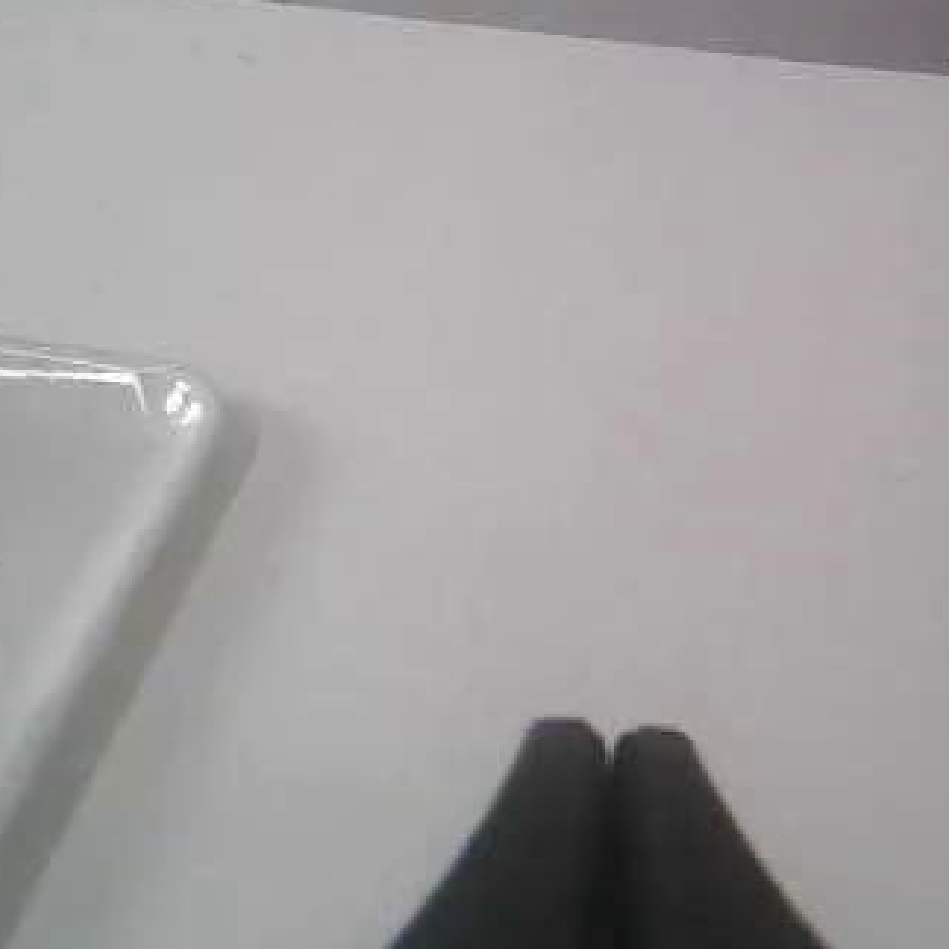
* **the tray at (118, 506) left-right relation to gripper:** Left
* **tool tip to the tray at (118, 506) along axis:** 27 cm
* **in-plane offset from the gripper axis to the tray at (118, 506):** Left by 13 cm; down by 8 cm
